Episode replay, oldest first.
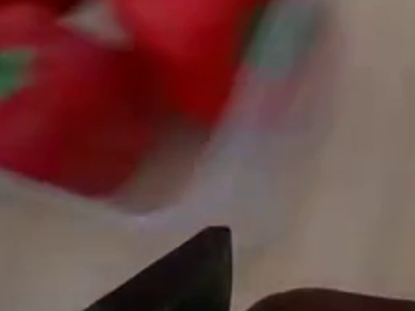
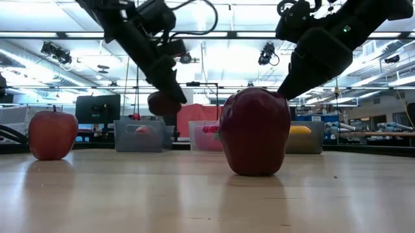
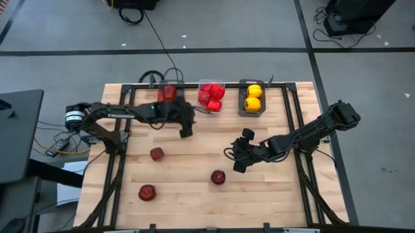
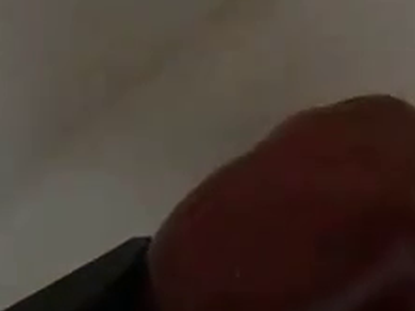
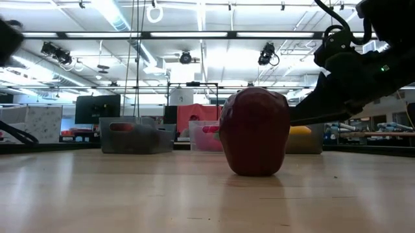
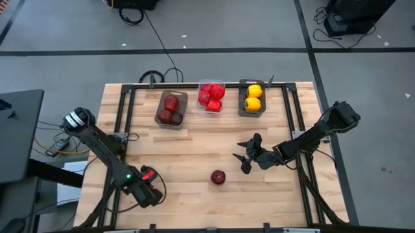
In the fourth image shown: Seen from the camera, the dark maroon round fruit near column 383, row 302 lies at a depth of 64mm.
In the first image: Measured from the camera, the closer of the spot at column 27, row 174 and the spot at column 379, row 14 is the spot at column 27, row 174.
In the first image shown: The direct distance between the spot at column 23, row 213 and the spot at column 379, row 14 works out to 174mm.
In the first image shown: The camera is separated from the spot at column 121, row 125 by 223mm.
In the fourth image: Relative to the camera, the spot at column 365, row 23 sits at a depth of 124mm.
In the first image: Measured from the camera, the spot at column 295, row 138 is 243mm away.
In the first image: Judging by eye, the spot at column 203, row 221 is 245mm from the camera.
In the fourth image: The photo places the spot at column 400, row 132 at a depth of 78mm.
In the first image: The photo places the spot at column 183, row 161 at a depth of 259mm.
